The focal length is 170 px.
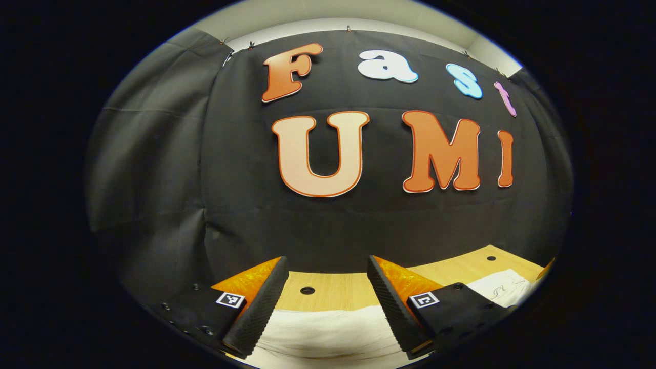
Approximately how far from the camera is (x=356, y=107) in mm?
540

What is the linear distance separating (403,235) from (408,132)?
460 mm

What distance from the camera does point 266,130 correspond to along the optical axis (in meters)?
0.59

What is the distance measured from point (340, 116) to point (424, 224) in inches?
23.29

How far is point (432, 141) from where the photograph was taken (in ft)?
1.71

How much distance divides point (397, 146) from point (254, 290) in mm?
611

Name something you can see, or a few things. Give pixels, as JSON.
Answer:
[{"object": "white cloth", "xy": [499, 289]}]

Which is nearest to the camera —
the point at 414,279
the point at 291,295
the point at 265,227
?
the point at 414,279

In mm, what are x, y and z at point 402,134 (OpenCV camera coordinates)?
(277, -226, 537)

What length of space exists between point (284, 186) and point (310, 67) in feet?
2.01

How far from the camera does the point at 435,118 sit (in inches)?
19.85

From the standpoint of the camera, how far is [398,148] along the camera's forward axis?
0.55 metres

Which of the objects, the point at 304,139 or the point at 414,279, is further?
the point at 304,139

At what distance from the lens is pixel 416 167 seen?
548 millimetres

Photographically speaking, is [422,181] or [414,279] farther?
[422,181]

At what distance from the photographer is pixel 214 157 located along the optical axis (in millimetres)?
540

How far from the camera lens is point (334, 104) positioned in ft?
1.81

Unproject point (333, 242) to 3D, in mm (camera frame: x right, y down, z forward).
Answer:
(24, 243, 608)
